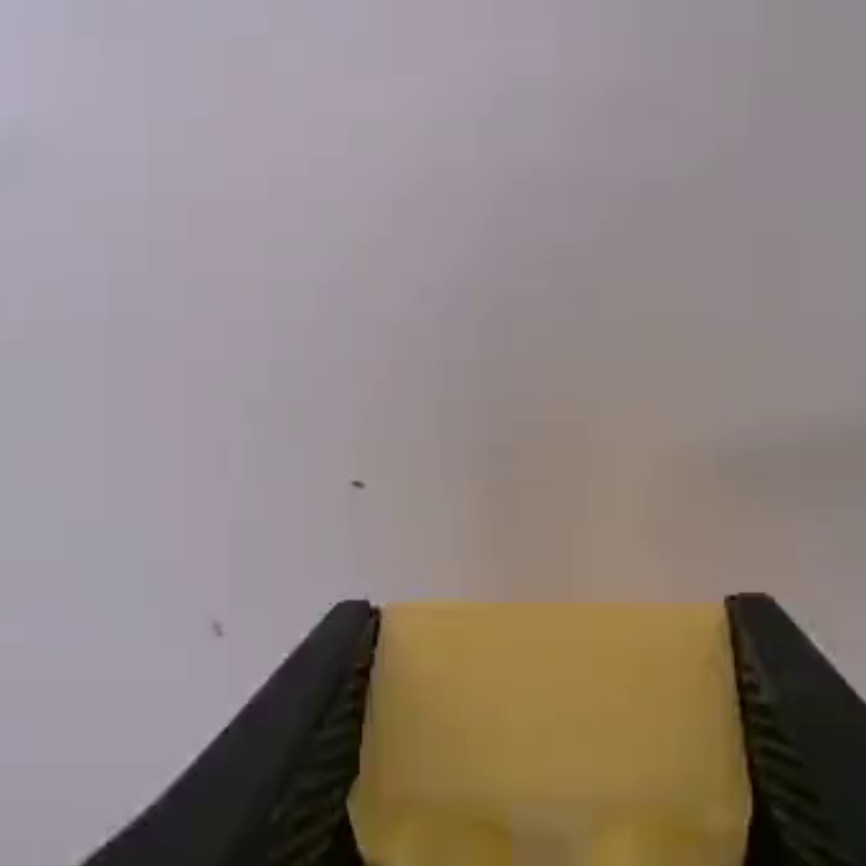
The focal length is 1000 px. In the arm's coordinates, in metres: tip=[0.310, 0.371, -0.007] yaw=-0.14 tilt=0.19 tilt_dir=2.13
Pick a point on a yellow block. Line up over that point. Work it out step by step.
Yellow block: at (553, 707)
Spot straight below the gripper: (562, 654)
Gap right in the image ~ 0.001 m
Gap up in the image ~ 0.004 m
Image right, in the arm's axes = (cos(yaw), sin(yaw)) = (cos(-0.14), sin(-0.14)) = (0.990, -0.140)
Image up, in the arm's axes = (-sin(yaw), cos(yaw)) = (0.140, 0.990)
Move = gap right * image right + gap up * image up = 0.001 * (0.990, -0.140) + 0.004 * (0.140, 0.990) = (0.002, 0.004) m
New position = tip + move = (0.310, 0.371) + (0.002, 0.004) = (0.312, 0.375) m
Length of the move = sqrt(0.002**2 + 0.004**2) = 0.004 m
Lined up before moving (within 0.02 m)? 0.004 < 0.02, so yes
